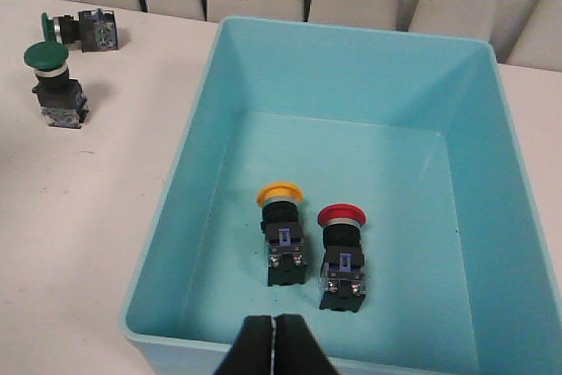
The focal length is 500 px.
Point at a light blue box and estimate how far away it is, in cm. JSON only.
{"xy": [205, 151], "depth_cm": 40.3}
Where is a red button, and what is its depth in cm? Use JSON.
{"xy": [340, 244], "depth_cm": 37.0}
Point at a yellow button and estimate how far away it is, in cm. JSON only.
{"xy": [281, 217], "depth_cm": 38.4}
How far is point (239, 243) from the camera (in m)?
0.413
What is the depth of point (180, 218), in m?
0.348
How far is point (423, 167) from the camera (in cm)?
47.5
